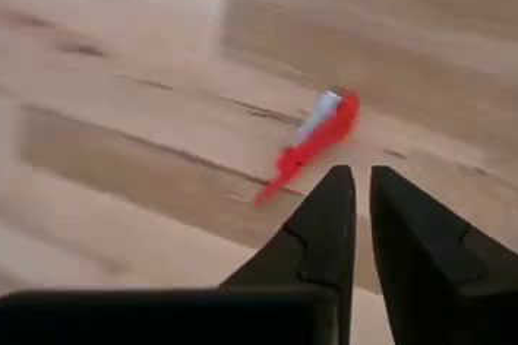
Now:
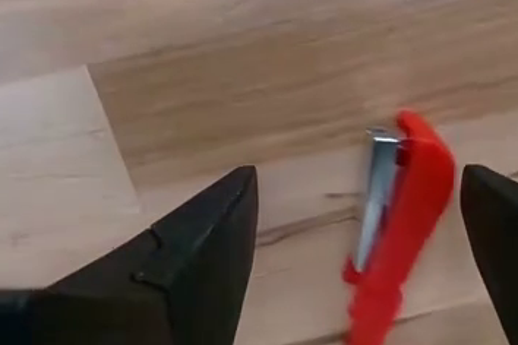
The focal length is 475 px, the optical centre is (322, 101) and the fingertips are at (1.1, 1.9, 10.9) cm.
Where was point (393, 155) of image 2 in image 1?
[334, 105]
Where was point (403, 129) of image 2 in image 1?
[344, 95]
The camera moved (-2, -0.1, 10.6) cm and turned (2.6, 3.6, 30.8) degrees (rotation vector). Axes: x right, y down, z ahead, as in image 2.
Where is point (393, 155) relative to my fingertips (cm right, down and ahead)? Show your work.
Same point in image 1: (334, 105)
Lens distortion: small
Without the rotation = (334, 105) rotated by (-2.6, -3.6, -30.8) degrees = (312, 127)
Disparity in x = 312 - 393 = -81 px
Pixels from centre = 312 - 322 = -10 px
Depth = (focal length * move right - pixels from centre * move ahead) / disparity = (475 * (-2) - (-10) * 10.6) / (-81) = (-950 - (-106)) / (-81) = -844 / (-81) = 10.4 cm
Right of the camera = (x - centre x) * depth / focal length = (393 - 322) * 10.4 / 475 = 1.6 cm
Down from the camera = (y - centre y) * depth / focal length = (155 - 101) * 10.4 / 475 = 1.2 cm
From the fingertips = (right, down, depth) - fingertips = (1.6, 1.2, 10.4) - (1.1, 1.9, 10.9) = (0.5, -0.7, -0.5) cm
Is that point where the fingertips would close? yes
